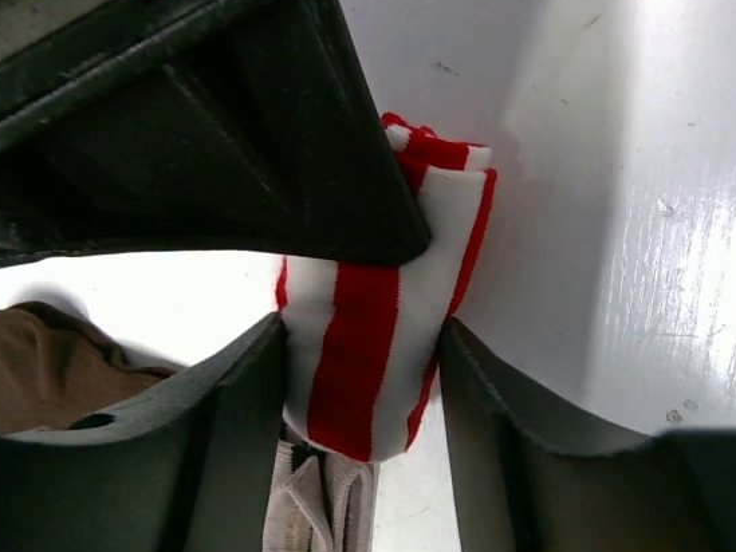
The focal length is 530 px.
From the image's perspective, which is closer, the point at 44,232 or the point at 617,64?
the point at 44,232

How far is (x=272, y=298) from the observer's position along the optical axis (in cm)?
18.6

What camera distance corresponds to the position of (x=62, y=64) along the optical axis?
0.209 ft

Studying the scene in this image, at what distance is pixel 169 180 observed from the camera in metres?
0.092

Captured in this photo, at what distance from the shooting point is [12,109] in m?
0.066

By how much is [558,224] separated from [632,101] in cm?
3.5

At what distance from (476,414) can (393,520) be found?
0.112 m

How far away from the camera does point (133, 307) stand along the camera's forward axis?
216 mm

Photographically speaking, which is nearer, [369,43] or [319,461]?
[369,43]

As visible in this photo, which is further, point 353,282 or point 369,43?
point 369,43

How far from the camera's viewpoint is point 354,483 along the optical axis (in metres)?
0.173

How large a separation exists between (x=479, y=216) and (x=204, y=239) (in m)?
0.065

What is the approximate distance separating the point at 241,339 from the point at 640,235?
0.335 ft

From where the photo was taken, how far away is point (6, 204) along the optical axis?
8.2cm

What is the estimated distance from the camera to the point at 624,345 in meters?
0.139

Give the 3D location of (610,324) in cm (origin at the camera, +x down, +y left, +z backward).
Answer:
(1.3, -6.5, -13.9)

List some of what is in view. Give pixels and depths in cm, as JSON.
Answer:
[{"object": "red-white striped sock", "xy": [361, 340], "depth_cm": 13.1}]

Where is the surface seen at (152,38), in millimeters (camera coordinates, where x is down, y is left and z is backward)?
(-29, 27, -64)
